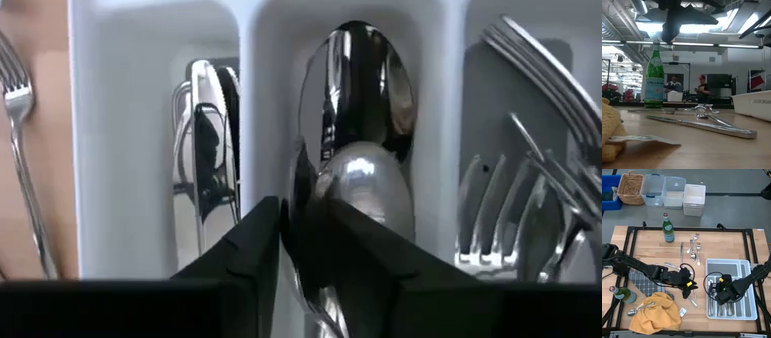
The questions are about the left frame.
### Determine the left-right offset of the fork located at (15, 124) from the fingertips. [cm] A rough figure will do. Leave out the unit. Positive means right.
-16

### Tell the distance of the fingers tips to the top spoon located at (363, 184). [cm] A rough figure will do. Leave out the unit.
2

### What's the approach-axis offset to the fork located at (15, 124) from the fingertips, in cm? A rough figure will do. Leave out the unit.
8

